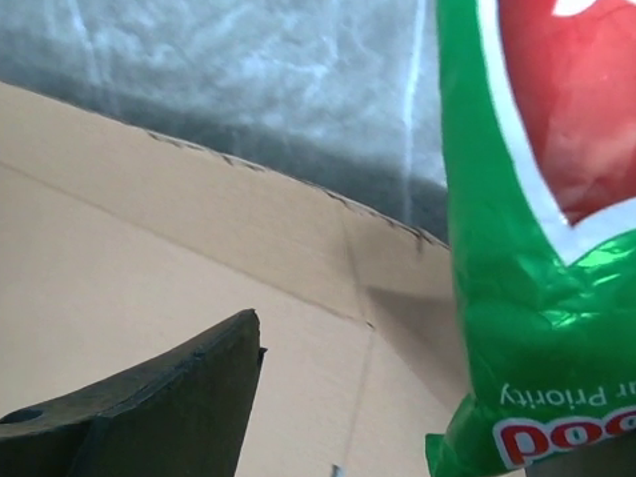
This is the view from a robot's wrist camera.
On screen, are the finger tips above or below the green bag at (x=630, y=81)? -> below
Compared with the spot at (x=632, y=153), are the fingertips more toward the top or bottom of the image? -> bottom
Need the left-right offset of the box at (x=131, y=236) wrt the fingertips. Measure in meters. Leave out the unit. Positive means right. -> -0.12
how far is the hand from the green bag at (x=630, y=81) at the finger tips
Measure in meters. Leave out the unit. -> 0.10
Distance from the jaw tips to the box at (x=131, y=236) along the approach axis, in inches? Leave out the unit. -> 3
